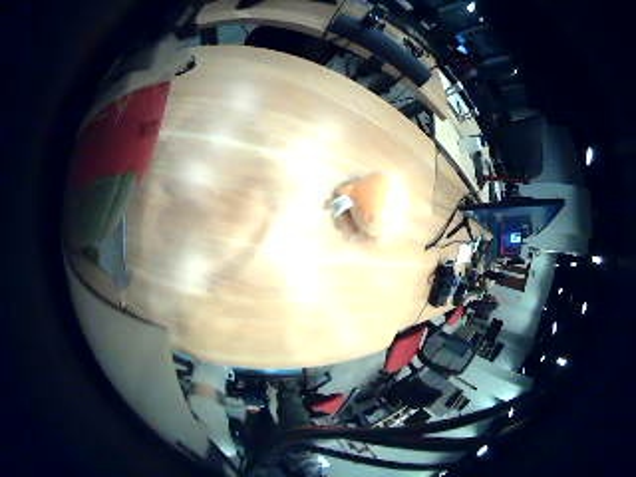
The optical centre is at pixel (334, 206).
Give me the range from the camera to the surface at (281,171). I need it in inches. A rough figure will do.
10
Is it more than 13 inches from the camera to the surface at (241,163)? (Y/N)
N
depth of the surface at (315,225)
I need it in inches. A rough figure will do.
11
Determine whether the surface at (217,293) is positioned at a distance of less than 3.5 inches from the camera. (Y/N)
N
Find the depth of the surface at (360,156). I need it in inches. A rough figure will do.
12
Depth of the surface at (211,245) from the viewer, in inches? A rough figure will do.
8
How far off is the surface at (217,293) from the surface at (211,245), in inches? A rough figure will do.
4
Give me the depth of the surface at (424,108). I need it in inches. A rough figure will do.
26
